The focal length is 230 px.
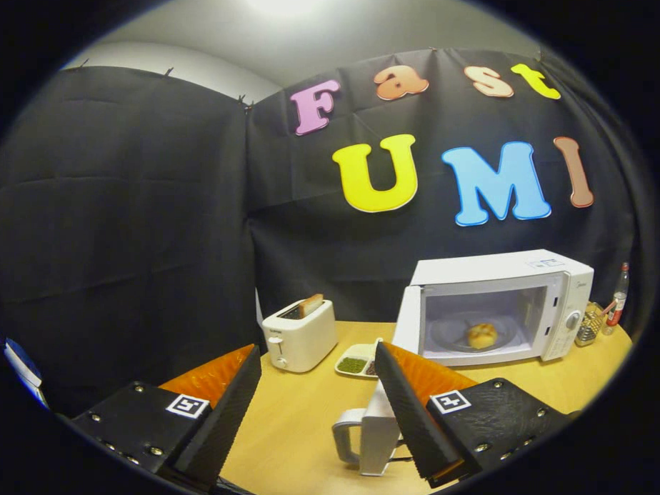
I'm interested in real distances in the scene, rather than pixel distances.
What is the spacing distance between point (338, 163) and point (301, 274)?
1.724ft

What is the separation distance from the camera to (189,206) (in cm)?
72.5

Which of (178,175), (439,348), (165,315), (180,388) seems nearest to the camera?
(180,388)

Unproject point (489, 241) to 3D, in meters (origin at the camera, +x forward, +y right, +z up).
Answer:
(0.643, 0.527, 0.027)

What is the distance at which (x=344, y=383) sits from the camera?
44.1 cm

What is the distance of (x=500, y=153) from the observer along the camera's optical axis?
22.48 inches

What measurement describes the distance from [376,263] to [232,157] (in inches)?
31.15

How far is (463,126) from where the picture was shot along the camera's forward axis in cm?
62.0

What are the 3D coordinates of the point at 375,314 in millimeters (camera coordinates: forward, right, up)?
(825, 171, -284)

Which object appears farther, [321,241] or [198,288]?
[321,241]

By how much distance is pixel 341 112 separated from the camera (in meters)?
0.831

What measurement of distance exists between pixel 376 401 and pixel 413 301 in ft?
0.756

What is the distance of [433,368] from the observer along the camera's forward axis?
0.342 feet

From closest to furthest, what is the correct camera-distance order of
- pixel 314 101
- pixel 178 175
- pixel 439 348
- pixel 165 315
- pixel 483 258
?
pixel 439 348
pixel 483 258
pixel 165 315
pixel 178 175
pixel 314 101

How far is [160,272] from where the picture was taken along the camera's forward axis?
60.9cm

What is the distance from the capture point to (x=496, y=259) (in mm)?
492

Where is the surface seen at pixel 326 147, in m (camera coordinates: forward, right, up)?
(0.866, -0.008, 0.463)

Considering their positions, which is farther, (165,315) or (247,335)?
(247,335)

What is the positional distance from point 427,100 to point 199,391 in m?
1.032

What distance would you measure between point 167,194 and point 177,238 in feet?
0.596

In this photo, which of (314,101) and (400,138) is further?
(314,101)

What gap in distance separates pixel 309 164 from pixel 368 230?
1.290 feet

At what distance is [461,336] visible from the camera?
18.10 inches
